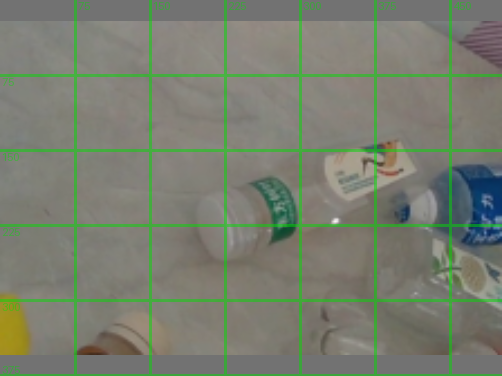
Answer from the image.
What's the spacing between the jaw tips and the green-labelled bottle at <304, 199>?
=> The fingertips are 21.2 centimetres from the green-labelled bottle at <304, 199>.
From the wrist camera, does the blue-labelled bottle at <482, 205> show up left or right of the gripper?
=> That's right.
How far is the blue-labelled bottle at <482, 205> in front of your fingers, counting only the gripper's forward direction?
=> 24.0 centimetres more.
